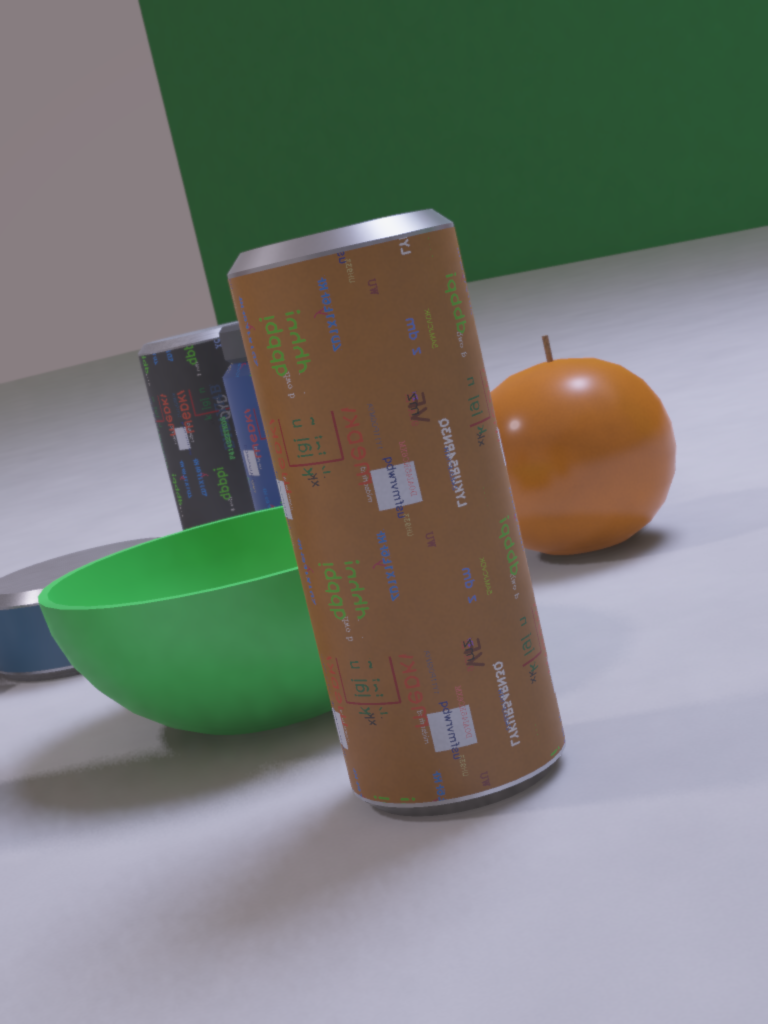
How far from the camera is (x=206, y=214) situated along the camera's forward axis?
5.428m

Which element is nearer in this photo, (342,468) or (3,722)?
(342,468)

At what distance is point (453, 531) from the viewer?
0.337m

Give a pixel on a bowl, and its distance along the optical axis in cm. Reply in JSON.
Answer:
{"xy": [200, 637], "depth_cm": 41.0}

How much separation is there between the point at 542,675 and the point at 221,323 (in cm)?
529.3

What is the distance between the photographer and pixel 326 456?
0.335m

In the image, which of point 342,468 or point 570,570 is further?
point 570,570

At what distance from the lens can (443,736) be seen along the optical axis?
343 millimetres

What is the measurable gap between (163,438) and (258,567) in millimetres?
267

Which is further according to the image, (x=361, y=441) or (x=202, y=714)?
(x=202, y=714)

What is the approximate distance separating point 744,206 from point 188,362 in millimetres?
2885

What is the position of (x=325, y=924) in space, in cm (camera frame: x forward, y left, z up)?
(30.7, 1.2, -8.3)

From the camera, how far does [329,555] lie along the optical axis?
0.342 meters

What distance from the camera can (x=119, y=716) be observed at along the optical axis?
503 mm

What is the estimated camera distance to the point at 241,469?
2.495ft

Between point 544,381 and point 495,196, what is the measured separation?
365.1 centimetres

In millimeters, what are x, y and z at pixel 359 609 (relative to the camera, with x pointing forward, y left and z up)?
(341, 5, -22)

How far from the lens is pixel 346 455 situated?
333 millimetres
